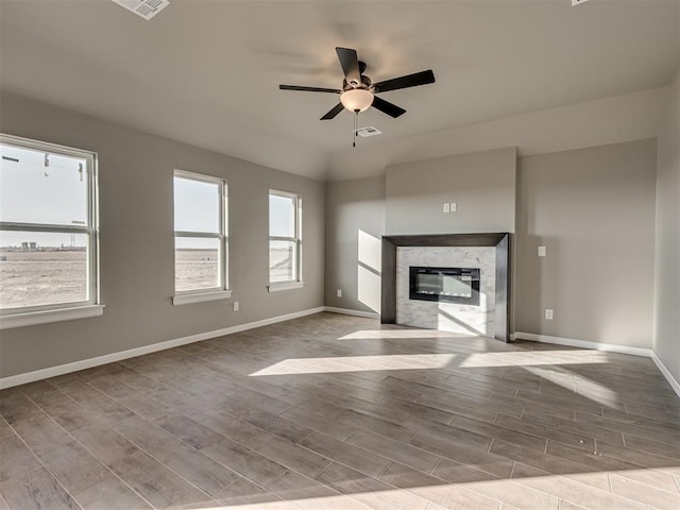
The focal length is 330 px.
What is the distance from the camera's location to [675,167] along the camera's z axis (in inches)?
122

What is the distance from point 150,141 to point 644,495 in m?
5.11

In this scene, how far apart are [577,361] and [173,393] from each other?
4162 millimetres

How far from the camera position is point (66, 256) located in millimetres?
3373

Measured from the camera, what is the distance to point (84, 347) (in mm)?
3438

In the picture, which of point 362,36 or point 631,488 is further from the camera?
point 362,36

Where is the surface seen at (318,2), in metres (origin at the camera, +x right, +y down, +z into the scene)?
(-0.15, -1.72, 2.27)

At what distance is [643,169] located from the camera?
155 inches

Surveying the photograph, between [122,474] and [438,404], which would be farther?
[438,404]

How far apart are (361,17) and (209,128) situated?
2650 mm

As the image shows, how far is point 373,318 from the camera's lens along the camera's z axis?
19.9 ft

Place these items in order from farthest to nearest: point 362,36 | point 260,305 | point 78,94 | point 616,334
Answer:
point 260,305
point 616,334
point 78,94
point 362,36

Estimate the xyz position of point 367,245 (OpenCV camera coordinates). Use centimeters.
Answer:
(50, -17, 616)

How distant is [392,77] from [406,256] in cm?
293

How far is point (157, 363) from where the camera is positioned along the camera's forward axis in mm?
3607

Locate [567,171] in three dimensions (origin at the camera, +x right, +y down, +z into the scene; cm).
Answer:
(296, -108, 434)

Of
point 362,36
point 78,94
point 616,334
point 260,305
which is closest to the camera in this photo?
point 362,36

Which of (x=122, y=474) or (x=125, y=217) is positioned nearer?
(x=122, y=474)

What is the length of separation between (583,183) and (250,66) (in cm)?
418

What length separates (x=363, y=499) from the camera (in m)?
1.67

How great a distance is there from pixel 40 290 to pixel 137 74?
2275 millimetres

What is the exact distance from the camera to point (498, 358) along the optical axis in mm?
3834

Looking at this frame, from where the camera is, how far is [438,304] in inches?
205
